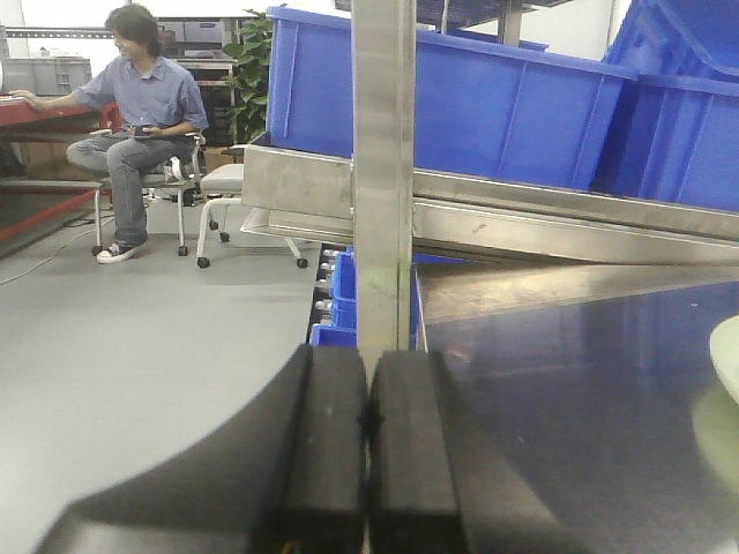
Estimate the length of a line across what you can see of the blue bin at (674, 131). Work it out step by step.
True span ≈ 14.3 cm
Edges: (665, 200), (682, 78)
Span in pixels = √((682 − 665)² + (200 − 78)²) = 123 px
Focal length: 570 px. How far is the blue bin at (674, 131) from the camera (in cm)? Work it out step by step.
Distance from the camera = focal length × true span / span in pixels = 570 × 14.3 / 123 = 66.3 cm
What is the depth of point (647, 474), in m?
0.302
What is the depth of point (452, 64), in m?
0.725
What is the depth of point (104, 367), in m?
1.962
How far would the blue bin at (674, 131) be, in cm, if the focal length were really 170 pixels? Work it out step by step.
Distance from the camera = focal length × true span / span in pixels = 170 × 14.3 / 123 = 19.8 cm
